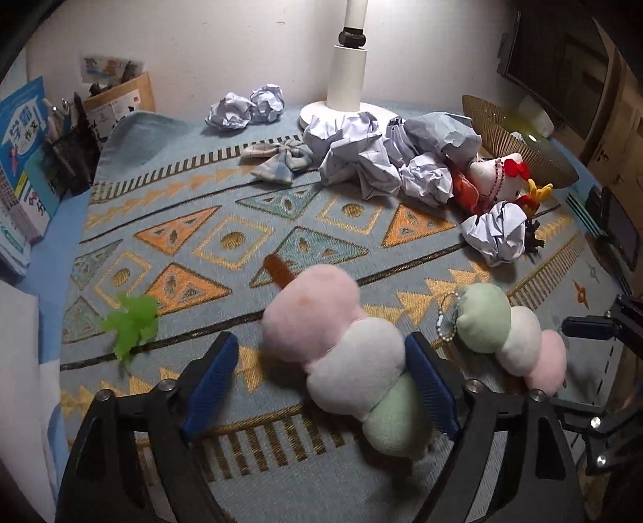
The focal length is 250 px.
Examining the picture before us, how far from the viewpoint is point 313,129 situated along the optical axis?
210 mm

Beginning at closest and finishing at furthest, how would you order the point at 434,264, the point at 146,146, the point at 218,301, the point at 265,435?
the point at 265,435
the point at 218,301
the point at 434,264
the point at 146,146

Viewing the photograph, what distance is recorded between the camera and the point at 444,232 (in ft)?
0.65

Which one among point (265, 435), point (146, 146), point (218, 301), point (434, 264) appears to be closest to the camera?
point (265, 435)

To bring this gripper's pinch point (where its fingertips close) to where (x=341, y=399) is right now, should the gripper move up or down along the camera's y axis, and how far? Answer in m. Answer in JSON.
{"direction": "down", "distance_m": 0.022}

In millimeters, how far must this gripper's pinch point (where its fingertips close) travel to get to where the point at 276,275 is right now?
51

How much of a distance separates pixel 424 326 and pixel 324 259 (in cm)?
8.2

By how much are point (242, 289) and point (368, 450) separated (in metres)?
0.12

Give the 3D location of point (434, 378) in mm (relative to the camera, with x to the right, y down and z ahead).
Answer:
(43, 40, 77)

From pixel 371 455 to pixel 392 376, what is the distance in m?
0.05

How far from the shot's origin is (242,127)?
272 mm

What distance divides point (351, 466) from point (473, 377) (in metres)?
0.09

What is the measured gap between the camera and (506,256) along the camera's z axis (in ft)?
0.52

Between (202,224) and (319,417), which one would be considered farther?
(202,224)

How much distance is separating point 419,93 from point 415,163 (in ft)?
1.07

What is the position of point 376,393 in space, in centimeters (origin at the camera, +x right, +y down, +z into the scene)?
(2.6, 5.5, 9.7)

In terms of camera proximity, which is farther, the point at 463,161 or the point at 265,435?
the point at 463,161

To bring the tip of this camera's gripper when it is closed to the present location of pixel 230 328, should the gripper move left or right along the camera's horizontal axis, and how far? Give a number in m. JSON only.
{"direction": "left", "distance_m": 0.052}

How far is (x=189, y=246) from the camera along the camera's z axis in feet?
0.56

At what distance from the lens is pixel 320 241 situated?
0.18 meters

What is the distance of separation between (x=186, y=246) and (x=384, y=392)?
0.546 ft

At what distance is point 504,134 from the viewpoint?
236mm

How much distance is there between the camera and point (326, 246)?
0.586ft

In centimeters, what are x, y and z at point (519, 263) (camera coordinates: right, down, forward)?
(19.9, -0.5, 18.6)

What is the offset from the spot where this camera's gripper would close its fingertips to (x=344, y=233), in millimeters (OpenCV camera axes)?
(20, -61, 56)

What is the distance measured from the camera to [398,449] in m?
0.09

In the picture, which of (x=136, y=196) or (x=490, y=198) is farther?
(x=136, y=196)
